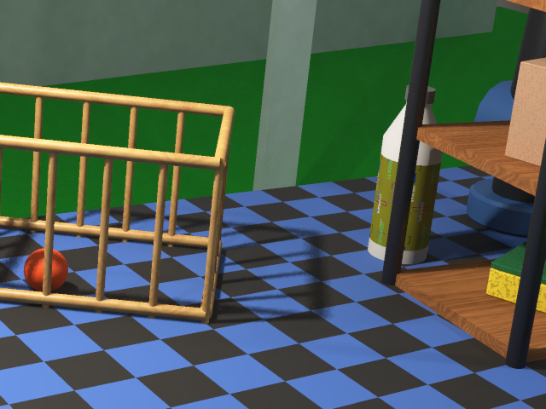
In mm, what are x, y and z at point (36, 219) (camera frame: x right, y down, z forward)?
(-242, 15, 1253)

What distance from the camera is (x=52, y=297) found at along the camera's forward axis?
3.545ft

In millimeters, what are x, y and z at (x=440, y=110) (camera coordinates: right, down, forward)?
(639, -360, 4683)

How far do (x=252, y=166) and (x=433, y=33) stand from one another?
8.477 ft

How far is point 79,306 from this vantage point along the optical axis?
1082 mm

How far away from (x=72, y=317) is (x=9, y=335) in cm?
6.6

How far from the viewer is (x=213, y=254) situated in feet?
3.502

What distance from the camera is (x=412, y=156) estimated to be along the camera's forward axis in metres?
1.180

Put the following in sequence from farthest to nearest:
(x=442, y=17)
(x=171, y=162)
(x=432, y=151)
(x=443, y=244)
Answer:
(x=442, y=17), (x=443, y=244), (x=432, y=151), (x=171, y=162)

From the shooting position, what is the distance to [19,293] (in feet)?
3.544

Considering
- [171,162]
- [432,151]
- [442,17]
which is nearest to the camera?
[171,162]

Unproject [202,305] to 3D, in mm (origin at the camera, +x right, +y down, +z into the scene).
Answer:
(-62, 89, 1084)

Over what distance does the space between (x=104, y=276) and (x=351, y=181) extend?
1.765 feet

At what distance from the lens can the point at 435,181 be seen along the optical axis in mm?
1268

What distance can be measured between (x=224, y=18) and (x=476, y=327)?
3987 mm

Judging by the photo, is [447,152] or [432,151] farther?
[432,151]

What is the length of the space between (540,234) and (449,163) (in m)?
2.983

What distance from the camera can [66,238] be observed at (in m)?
1.252

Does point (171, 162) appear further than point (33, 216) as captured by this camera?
No

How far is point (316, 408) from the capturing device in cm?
95.8

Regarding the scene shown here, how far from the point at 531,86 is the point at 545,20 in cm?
31.8

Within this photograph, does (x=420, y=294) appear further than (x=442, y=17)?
No

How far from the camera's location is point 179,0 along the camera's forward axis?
4.773 metres
